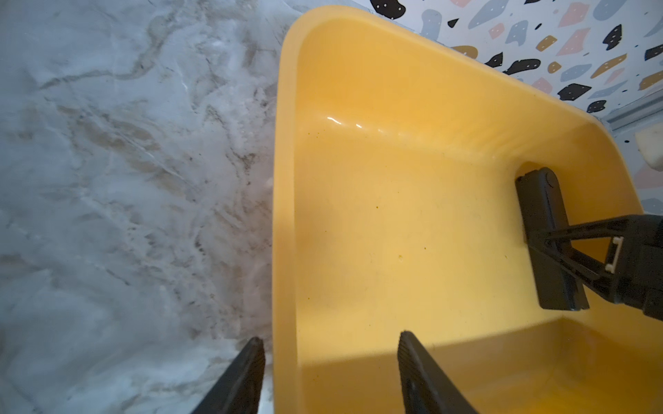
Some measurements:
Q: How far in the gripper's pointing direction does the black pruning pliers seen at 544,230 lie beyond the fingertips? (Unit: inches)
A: About 5.1 inches, forward only.
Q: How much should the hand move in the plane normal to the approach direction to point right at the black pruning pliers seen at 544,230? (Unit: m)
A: Move the gripper 0.207 meters right and 0.023 meters down.
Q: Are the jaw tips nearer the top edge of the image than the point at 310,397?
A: Yes.
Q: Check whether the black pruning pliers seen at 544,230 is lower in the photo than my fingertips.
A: No.
